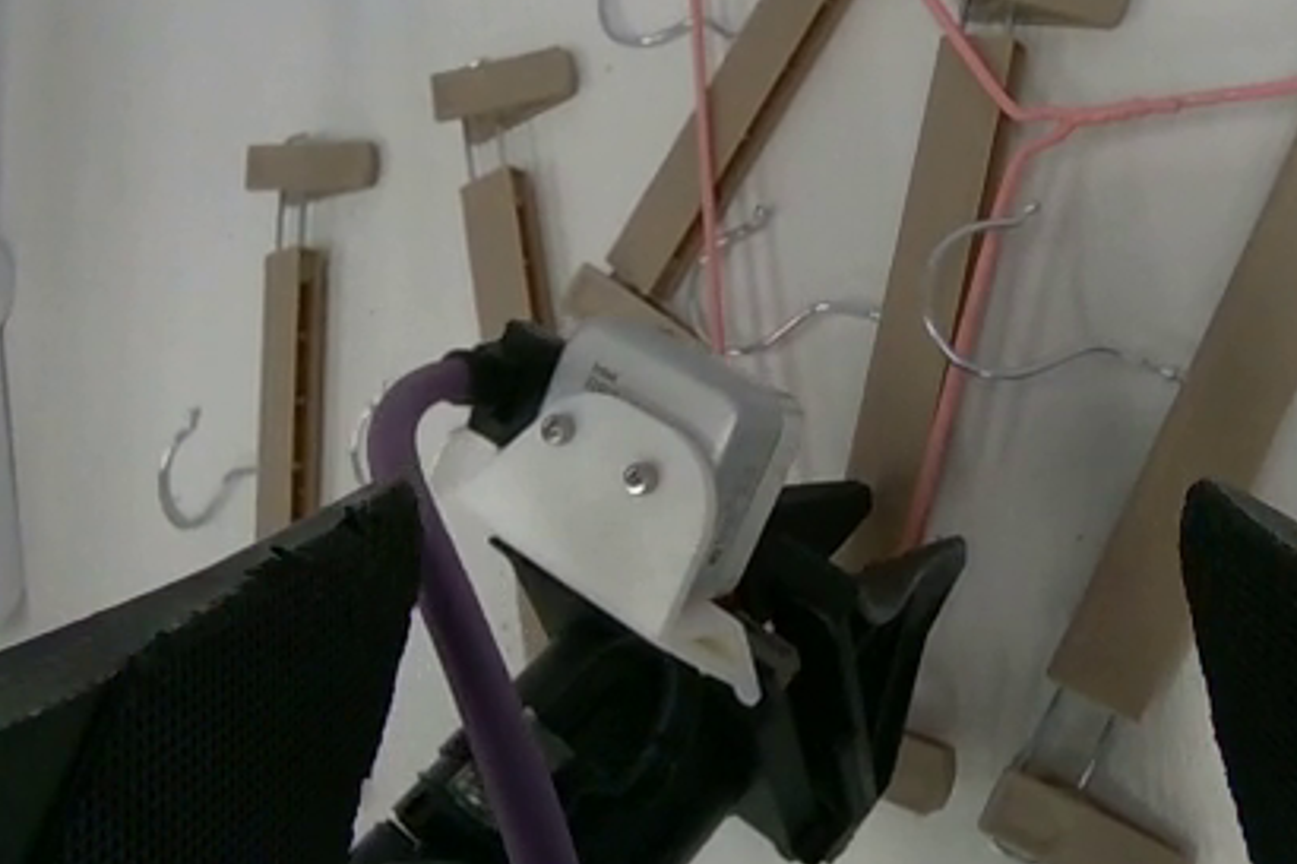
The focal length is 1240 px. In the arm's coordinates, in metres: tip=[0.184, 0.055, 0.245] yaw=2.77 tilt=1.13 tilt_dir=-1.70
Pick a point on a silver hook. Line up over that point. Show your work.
Silver hook: at (998, 223)
Spot straight below the gripper: (1185, 544)
Gap right in the picture ~ -0.043 m
Gap up in the picture ~ 0.094 m
Picture right, in the arm's axes = (cos(yaw), sin(yaw)) = (cos(2.77), sin(2.77)) = (-0.932, 0.363)
Picture up, in the arm's axes = (-sin(yaw), cos(yaw)) = (-0.363, -0.932)
Move = gap right * picture right + gap up * picture up = -0.043 * (-0.932, 0.363) + 0.094 * (-0.363, -0.932) = (0.006, -0.103) m
Goal = tip + move = (0.184, 0.055) + (0.006, -0.103) = (0.190, -0.048) m
Length of the move = sqrt(0.006**2 + (-0.103)**2) = 0.103 m
Lined up before the move (within 0.02 m)? 0.103 >= 0.02, so no
